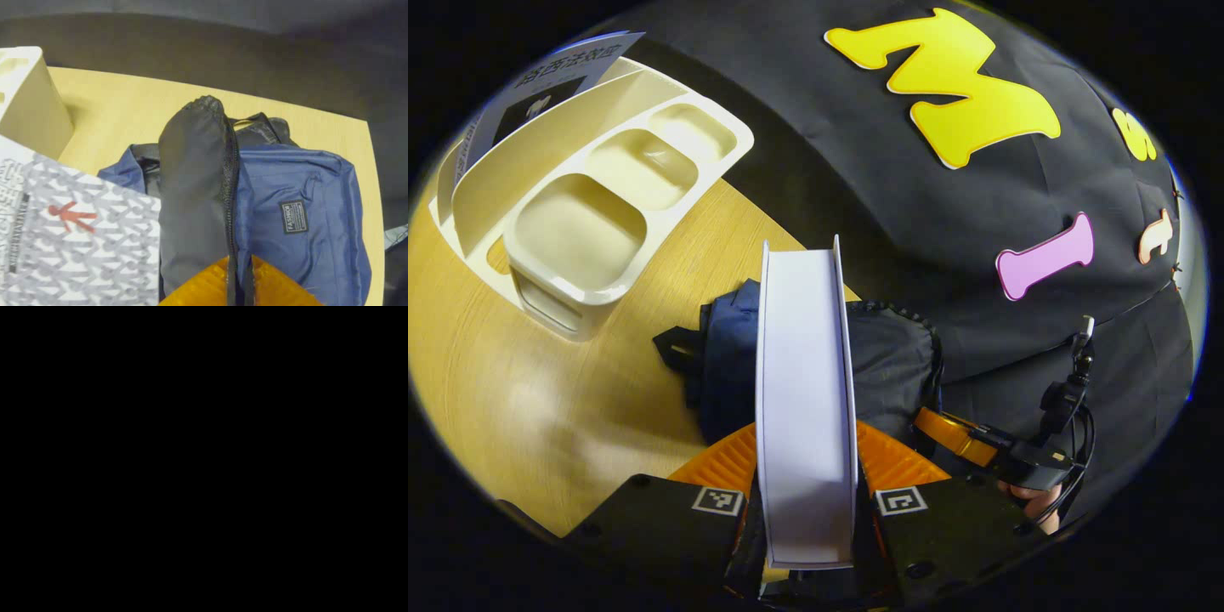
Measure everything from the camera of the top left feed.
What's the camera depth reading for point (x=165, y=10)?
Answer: 40.6 centimeters.
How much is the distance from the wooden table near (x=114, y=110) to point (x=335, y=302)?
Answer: 54.0 centimeters.
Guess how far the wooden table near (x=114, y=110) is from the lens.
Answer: 53.1 centimeters.
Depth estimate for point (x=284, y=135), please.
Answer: 46.9 centimeters.
